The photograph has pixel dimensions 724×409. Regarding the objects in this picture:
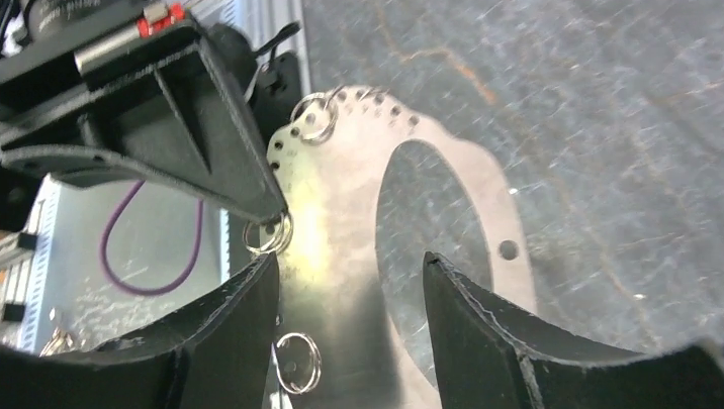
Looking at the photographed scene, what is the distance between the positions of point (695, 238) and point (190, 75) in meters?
0.29

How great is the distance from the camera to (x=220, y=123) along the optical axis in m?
0.19

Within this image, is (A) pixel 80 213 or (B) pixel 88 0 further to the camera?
(A) pixel 80 213

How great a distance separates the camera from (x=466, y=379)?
0.303 ft

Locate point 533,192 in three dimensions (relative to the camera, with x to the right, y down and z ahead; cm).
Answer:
(12.5, -0.9, 32.0)

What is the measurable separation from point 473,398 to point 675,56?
1.056 ft

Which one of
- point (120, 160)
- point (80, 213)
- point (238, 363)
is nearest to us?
point (238, 363)

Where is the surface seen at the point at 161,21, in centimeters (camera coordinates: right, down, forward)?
(-8.1, -7.3, 17.5)

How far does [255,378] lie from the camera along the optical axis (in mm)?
112

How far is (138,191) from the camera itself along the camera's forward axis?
0.56 metres

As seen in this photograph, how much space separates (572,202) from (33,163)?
31.3cm

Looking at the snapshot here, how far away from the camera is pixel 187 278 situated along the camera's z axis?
46.3 cm

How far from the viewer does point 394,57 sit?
42.5cm

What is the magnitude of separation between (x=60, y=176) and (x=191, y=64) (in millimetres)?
90

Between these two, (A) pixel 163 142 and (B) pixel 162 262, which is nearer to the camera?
(A) pixel 163 142

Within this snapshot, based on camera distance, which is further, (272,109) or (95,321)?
(95,321)

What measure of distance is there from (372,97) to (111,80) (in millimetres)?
113

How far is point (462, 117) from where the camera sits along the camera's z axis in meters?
0.37

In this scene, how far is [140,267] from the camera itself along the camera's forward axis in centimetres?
50.7

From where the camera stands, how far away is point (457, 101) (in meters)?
0.37

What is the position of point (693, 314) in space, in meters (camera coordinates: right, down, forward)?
(0.192, 0.064, 0.253)

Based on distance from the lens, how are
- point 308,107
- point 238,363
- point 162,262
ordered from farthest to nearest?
point 162,262 > point 308,107 > point 238,363

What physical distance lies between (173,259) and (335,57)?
28.4 centimetres
